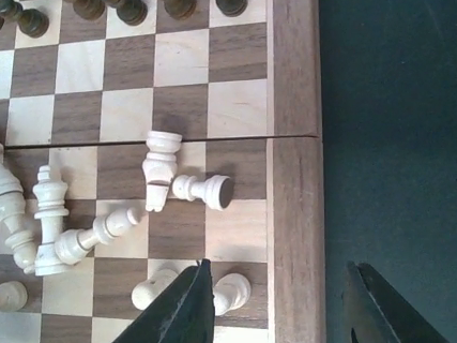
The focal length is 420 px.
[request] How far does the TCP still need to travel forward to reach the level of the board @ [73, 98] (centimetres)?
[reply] 14.4 centimetres.
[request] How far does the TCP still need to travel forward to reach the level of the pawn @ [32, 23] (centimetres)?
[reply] 16.5 centimetres.
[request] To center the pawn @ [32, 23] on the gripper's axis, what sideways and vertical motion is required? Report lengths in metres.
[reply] Left: 0.137 metres, up: 0.030 metres.
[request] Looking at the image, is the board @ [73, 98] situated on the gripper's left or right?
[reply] Left.
